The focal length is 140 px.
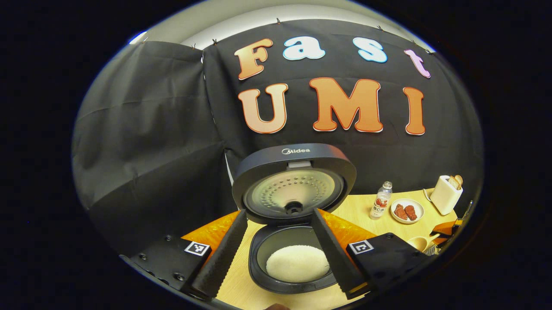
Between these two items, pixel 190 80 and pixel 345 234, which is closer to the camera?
pixel 345 234

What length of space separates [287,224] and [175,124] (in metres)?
0.81

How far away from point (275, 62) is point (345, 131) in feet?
1.99

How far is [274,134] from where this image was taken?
819 millimetres

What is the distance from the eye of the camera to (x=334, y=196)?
0.933ft

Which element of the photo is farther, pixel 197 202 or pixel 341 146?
pixel 197 202

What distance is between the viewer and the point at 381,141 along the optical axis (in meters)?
0.52

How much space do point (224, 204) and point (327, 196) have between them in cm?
94.0

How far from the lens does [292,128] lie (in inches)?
29.35

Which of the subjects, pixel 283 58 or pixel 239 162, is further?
pixel 239 162

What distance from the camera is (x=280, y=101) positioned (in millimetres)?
723

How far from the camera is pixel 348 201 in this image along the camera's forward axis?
2.091ft

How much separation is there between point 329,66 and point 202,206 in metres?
1.21

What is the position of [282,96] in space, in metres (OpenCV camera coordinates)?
(0.037, -0.385, 0.702)

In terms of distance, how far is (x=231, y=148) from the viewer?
1030 mm

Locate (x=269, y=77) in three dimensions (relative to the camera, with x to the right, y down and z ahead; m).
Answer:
(-0.040, -0.537, 0.697)

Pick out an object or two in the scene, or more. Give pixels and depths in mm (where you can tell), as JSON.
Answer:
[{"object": "pot", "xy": [293, 262]}, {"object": "rice cooker", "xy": [293, 224], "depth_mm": 340}]

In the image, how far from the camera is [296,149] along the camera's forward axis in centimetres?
20.1
